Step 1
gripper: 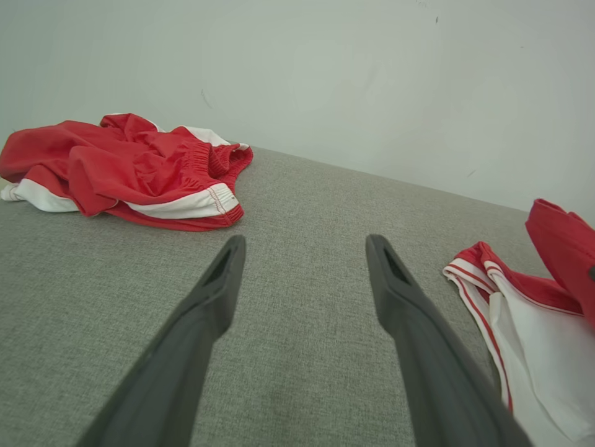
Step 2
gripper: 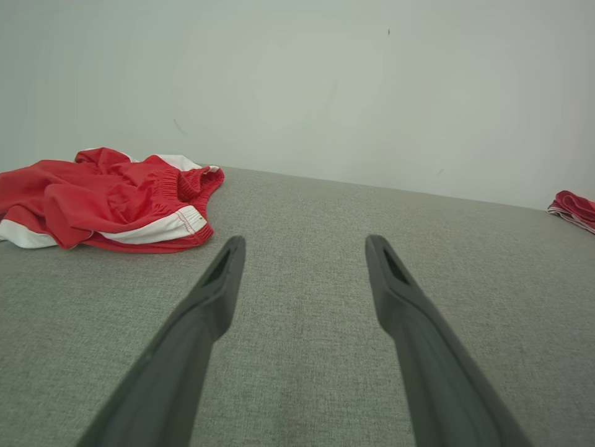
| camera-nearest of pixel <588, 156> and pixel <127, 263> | Pixel <127, 263>. |
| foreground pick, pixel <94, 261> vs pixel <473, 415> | Pixel <473, 415>. |
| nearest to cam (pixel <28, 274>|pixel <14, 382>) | Pixel <14, 382>. |
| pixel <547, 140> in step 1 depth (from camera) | 56 cm. |
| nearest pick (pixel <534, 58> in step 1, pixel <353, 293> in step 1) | Pixel <353, 293> in step 1. |
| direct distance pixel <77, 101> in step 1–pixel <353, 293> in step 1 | 74 cm. |
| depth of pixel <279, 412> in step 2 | 17 cm. |
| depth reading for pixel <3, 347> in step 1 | 16 cm. |
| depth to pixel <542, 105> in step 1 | 54 cm. |
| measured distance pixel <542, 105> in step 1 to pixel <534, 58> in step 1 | 9 cm. |
